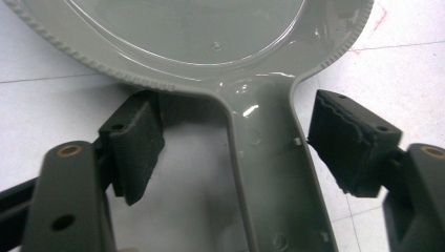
Q: Distance from the unlabelled dustpan near 210,47 to point 66,97?
A: 0.068 m
Q: How far is the unlabelled dustpan near 210,47 from where the picture was taken?
A: 0.107 m
Q: Is the camera closer to point 108,73 than to point 361,200? (yes/no)
A: yes
Q: Give me the direct distance from point 268,181 to point 302,74.
A: 0.050 m
Q: how far apart point 117,60 and point 205,82
A: 0.035 m
Q: If I'm looking through this camera, how far away is point 66,97?
A: 0.100 m
Q: From point 361,200, how far is point 108,73?
A: 0.135 m
Q: What depth would a depth sensor at the camera report for point 205,82?
A: 0.097 m
